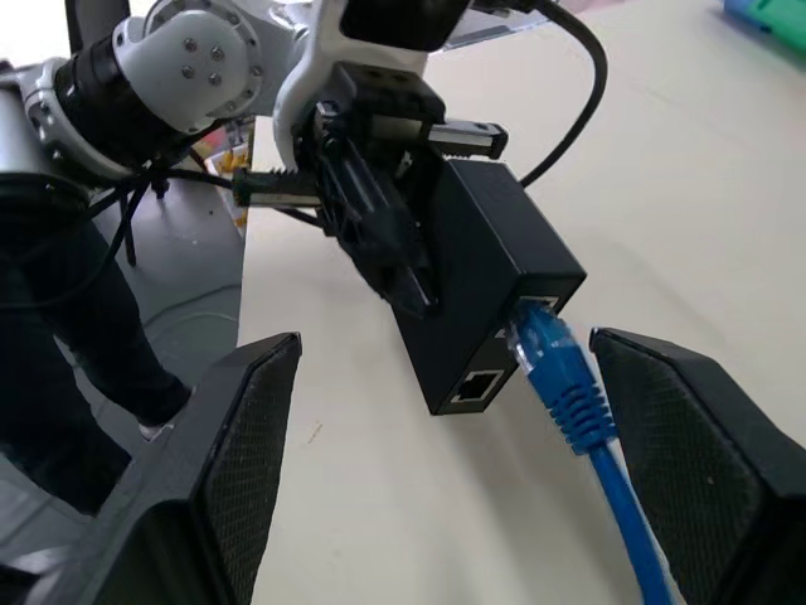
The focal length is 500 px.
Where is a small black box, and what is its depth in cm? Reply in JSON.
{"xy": [499, 255], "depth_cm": 12.3}
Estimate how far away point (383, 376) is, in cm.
25.6
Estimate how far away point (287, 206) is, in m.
0.184
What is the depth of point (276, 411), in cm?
8.6
